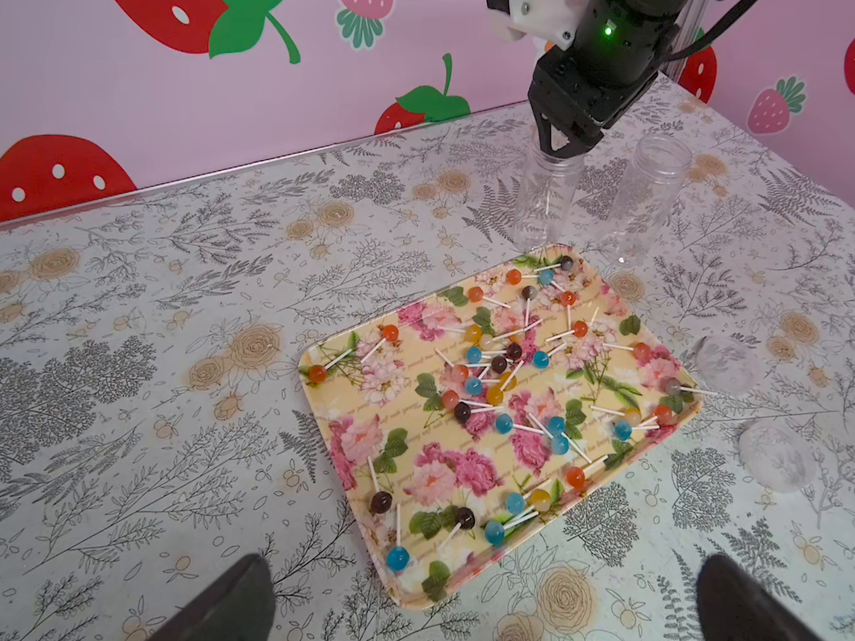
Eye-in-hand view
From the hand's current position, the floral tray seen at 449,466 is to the left.
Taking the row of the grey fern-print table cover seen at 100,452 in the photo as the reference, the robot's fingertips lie below it.
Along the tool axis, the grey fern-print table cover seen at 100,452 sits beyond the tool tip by 18.8 cm.
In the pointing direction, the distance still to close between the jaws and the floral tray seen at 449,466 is 19.1 cm.
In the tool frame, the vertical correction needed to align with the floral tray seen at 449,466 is 15.6 cm down.
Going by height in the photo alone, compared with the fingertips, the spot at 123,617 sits lower.
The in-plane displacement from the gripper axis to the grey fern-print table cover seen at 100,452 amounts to 28.9 cm left and 14.0 cm down.
